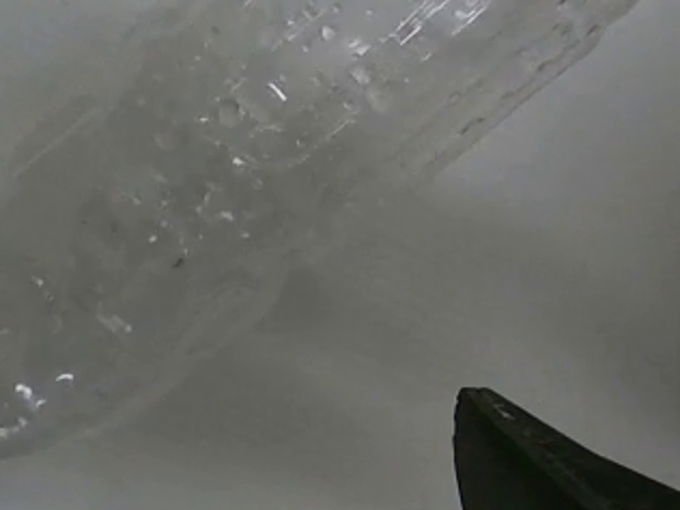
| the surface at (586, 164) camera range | 217 millimetres |
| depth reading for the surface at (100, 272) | 221 millimetres |
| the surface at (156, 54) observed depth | 203 millimetres |
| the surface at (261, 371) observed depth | 233 millimetres |
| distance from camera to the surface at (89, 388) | 233 millimetres |
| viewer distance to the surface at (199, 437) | 240 millimetres |
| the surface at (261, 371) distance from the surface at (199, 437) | 29 millimetres |
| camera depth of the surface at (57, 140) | 209 millimetres |
